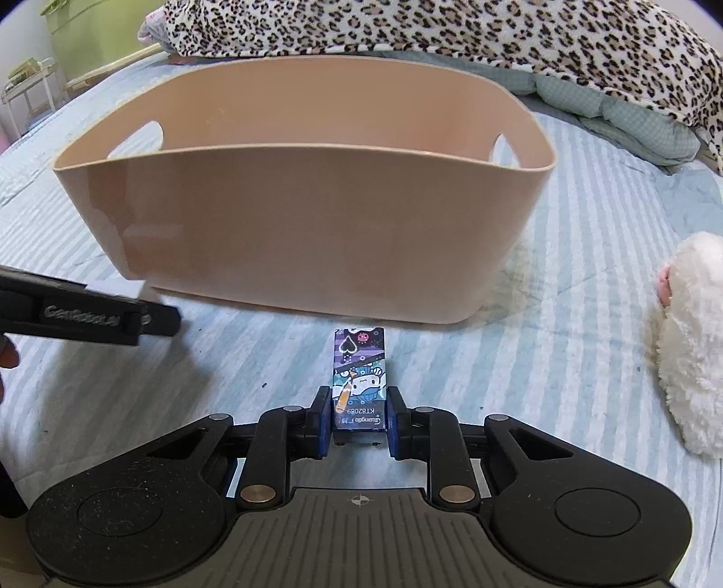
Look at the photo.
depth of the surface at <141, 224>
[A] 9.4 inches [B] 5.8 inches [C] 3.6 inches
[B] 5.8 inches
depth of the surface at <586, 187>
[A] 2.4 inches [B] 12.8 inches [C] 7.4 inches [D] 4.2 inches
[B] 12.8 inches
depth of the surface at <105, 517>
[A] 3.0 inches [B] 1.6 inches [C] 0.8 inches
[B] 1.6 inches
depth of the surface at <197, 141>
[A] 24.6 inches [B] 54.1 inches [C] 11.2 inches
[C] 11.2 inches
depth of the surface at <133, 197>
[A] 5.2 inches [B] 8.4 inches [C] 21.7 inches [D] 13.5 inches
[A] 5.2 inches
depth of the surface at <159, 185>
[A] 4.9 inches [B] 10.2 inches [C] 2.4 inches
[A] 4.9 inches
